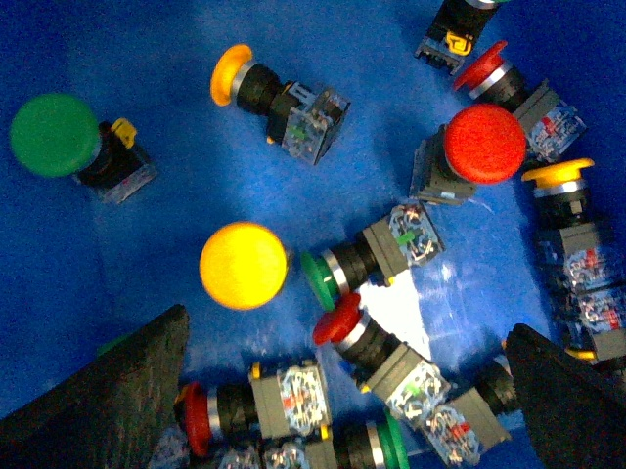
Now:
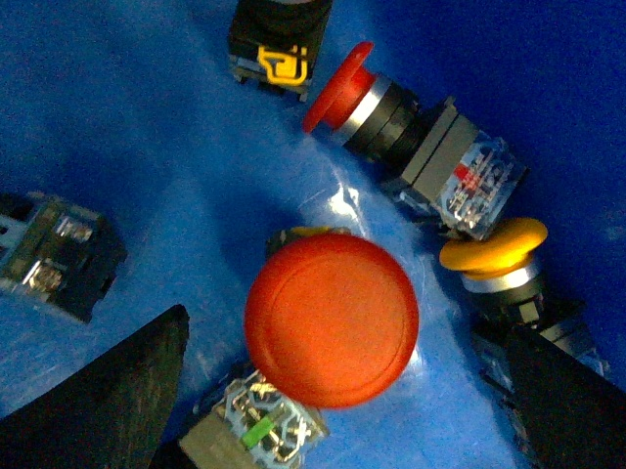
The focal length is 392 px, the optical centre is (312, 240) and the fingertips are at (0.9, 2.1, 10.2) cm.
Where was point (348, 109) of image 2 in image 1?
[484, 76]
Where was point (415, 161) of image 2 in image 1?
[518, 111]
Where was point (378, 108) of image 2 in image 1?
[502, 78]
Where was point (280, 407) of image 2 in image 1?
[419, 229]
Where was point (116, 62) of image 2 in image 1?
[354, 36]
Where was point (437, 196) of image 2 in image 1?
[529, 132]
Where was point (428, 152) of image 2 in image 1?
[528, 107]
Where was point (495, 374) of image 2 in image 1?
[546, 256]
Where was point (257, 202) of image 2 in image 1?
[412, 126]
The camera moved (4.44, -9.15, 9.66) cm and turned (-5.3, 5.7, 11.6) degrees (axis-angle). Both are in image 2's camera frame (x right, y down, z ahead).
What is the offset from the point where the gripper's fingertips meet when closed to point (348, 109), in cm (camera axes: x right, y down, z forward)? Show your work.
Match in image 1: (484, 76)
Lens distortion: small
With the camera's turn undone = (484, 76) rotated by (5.3, -5.7, -11.6) degrees = (406, 10)
Shift in y = 10 − 109 = -99 px
Pixels from centre = 10 − 240 = -230 px
Depth = (focal length × move down − pixels from centre × move ahead) ÷ shift = (392 × (-9.15) − (-230) × 9.66) ÷ (-99) = (-3586.8 − (-2221.8)) ÷ (-99) = -1365 ÷ (-99) = 13.8 cm
Right of the camera = (x − centre x) × depth ÷ focal length = (348 − 312) × 13.8 ÷ 392 = 1.3 cm
Down from the camera = (y − centre y) × depth ÷ focal length = (109 − 240) × 13.8 ÷ 392 = -4.6 cm
Offset = (right, down, depth) − fingertips = (1.3, -4.6, 13.8) − (0.9, 2.1, 10.2) = (0.4, -6.7, 3.6) cm
Between the fingers? no
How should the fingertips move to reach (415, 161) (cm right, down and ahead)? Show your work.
Match in image 1: (518, 111)
Lens distortion: small
With the camera's turn undone = (518, 111) rotated by (5.3, -5.7, -11.6) degrees = (445, 41)
Shift in y = 41 − 161 = -120 px
Pixels from centre = 41 − 240 = -199 px
Depth = (focal length × move down − pixels from centre × move ahead) ÷ shift = (392 × (-9.15) − (-199) × 9.66) ÷ (-120) = (-3586.8 − (-1922.34)) ÷ (-120) = -1664.46 ÷ (-120) = 13.9 cm
Right of the camera = (x − centre x) × depth ÷ focal length = (415 − 312) × 13.9 ÷ 392 = 3.7 cm
Down from the camera = (y − centre y) × depth ÷ focal length = (161 − 240) × 13.9 ÷ 392 = -2.8 cm
Offset = (right, down, depth) − fingertips = (3.7, -2.8, 13.9) − (0.9, 2.1, 10.2) = (2.8, -4.9, 3.7) cm
Between the fingers? no
